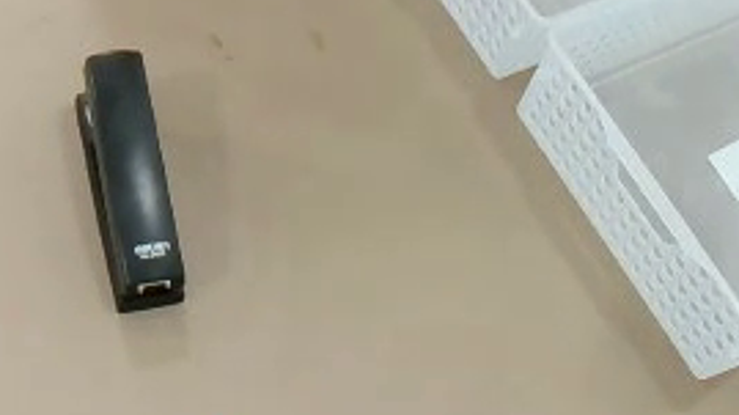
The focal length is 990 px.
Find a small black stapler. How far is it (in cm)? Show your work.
Position in the image: (119, 133)
Edges: (103, 56), (153, 307)
Size in pixels = sqrt((153 - 103)**2 + (307 - 56)**2) = 256 px
Actual size ~ 11.8 cm
Distance = focal length * actual size / size in pixels = 990 * 11.8 / 256 = 45.6 cm
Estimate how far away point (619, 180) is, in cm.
52.4
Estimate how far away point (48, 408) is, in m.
0.401
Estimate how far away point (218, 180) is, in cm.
48.9
